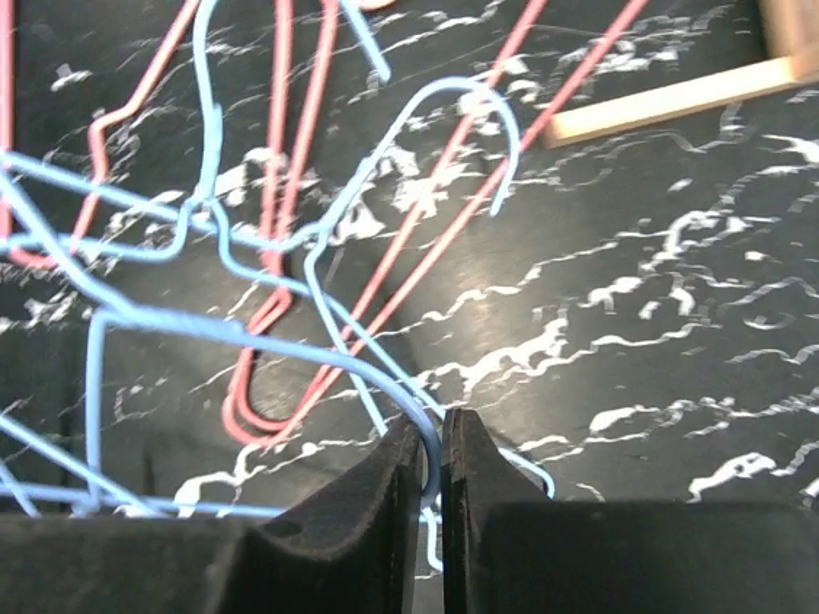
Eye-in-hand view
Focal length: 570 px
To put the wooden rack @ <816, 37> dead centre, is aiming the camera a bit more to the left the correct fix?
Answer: no
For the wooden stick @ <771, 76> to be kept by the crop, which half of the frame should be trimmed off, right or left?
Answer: left
